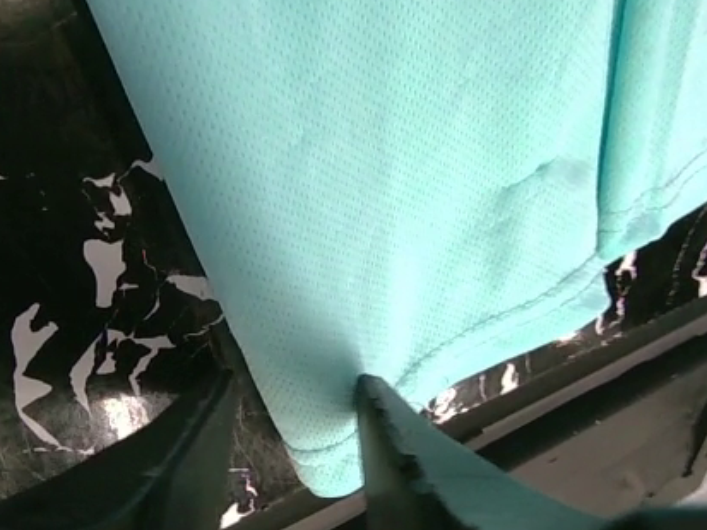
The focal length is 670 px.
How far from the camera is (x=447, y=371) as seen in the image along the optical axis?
17.8cm

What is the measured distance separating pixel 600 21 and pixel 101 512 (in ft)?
0.454

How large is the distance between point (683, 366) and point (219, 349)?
0.232 metres

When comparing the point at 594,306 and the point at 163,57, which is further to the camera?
the point at 594,306

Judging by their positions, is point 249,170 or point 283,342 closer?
point 249,170

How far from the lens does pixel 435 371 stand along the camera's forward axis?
0.575 ft

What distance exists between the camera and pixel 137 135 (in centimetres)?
11.2

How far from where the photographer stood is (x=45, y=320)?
117 millimetres

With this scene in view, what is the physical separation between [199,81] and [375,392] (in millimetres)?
68

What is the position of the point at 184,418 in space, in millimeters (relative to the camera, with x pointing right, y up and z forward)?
(-29, -26, 111)

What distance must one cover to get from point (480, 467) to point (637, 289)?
168mm

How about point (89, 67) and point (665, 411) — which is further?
point (665, 411)

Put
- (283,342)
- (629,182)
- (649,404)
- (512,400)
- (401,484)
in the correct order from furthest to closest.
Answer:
(649,404) → (512,400) → (629,182) → (283,342) → (401,484)

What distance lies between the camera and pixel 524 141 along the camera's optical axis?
0.519 feet

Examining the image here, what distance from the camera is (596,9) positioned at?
0.484 feet

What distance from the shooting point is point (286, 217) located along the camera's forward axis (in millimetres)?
128

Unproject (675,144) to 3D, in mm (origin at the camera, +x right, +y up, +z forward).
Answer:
(87, 32, 189)

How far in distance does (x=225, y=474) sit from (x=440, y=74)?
98mm

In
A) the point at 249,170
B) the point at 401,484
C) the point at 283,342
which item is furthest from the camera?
the point at 283,342

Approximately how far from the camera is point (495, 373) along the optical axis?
0.697 feet

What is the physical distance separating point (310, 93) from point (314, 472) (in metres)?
0.091

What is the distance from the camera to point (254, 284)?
132mm

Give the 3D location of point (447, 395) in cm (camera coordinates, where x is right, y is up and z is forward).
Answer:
(2.8, -4.0, 20.2)
